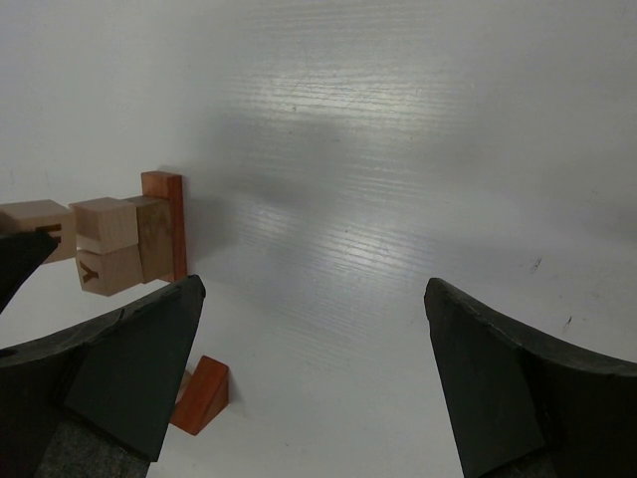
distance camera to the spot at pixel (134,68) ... 29.9 cm
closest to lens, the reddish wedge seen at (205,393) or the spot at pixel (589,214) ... the spot at pixel (589,214)
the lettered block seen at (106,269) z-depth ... 26.1 cm
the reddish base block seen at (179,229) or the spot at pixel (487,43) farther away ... the reddish base block seen at (179,229)
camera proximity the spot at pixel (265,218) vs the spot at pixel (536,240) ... the spot at pixel (536,240)
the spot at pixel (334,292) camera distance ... 27.0 cm
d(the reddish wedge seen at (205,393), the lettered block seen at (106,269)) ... 14.0 cm
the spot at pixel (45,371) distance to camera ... 6.8 cm
